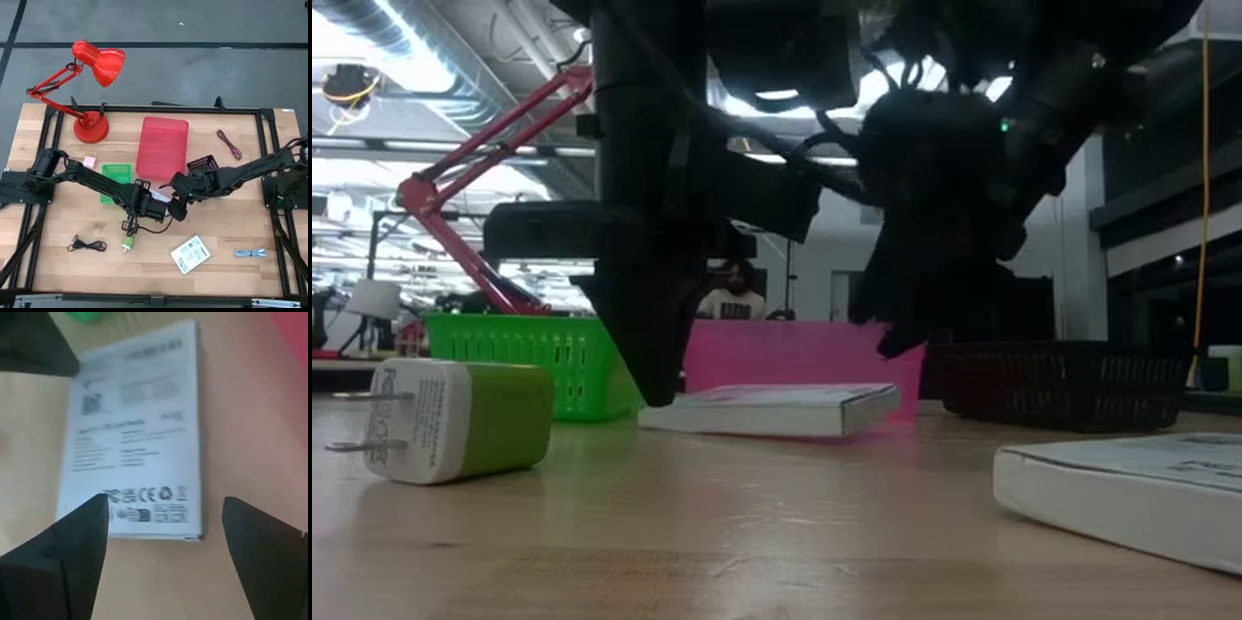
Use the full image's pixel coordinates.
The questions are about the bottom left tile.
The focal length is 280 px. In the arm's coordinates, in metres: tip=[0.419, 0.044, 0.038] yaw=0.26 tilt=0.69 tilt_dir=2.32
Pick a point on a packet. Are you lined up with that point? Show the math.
Packet: at (133, 423)
Spot straight below the gripper: (187, 514)
Gap right in the picture ≈ -0.027 m
Gap up in the picture ≈ 0.050 m
Picture right, in the arm's axes = (cos(yaw), sin(yaw)) = (cos(0.26), sin(0.26)) = (0.966, 0.257)
Picture up, in the arm's axes = (-sin(yaw), cos(yaw)) = (-0.257, 0.966)
Move = gap right * picture right + gap up * picture up = -0.027 * (0.966, 0.257) + 0.050 * (-0.257, 0.966) = (-0.039, 0.041) m
Target = tip + move = (0.419, 0.044) + (-0.039, 0.041) = (0.380, 0.085) m
Length of the move = sqrt((-0.039)^2 + 0.041^2) = 0.057 m
Lined up (within 0.02 m)? 0.057 >= 0.02, so no
